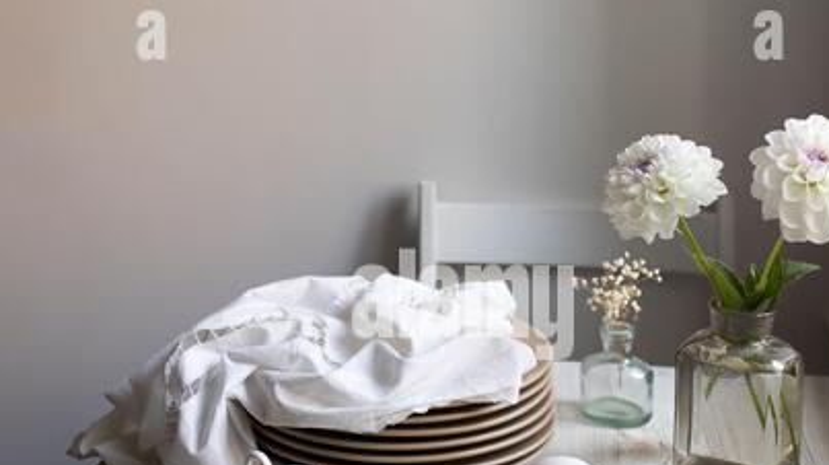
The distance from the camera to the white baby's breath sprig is 168cm.
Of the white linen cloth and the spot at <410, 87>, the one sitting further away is the spot at <410, 87>.
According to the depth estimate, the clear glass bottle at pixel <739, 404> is 154cm from the camera.
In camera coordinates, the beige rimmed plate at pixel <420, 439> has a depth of 153cm.
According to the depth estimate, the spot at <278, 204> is 218cm from the camera.
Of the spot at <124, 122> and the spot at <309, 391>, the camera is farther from the spot at <124, 122>.
